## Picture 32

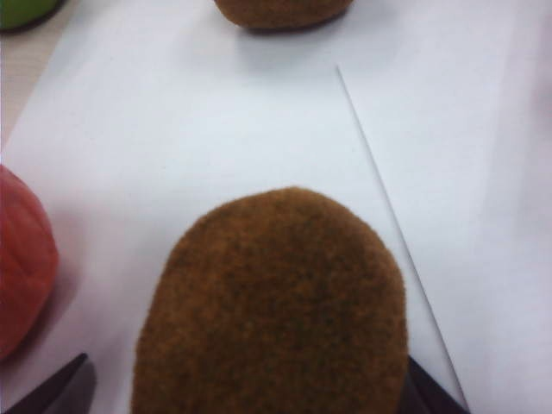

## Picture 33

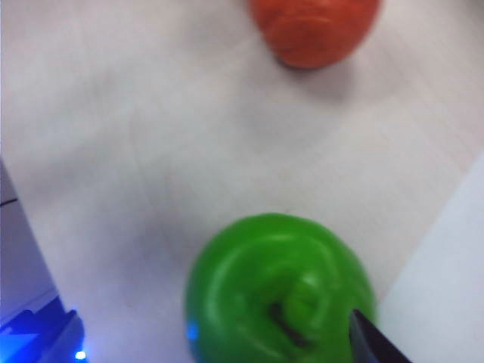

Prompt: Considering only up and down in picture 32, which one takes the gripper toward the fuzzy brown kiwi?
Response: up

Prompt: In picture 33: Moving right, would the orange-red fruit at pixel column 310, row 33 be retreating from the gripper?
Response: yes

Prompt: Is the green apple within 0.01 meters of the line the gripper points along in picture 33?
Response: no

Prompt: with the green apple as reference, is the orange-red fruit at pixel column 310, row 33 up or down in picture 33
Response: up

